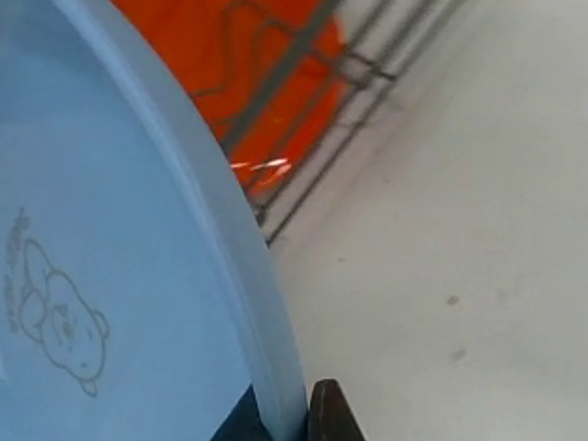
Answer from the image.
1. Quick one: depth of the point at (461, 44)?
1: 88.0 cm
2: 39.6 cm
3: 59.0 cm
2
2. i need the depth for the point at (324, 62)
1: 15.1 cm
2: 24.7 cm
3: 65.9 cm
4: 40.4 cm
4
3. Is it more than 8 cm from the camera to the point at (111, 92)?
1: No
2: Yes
2
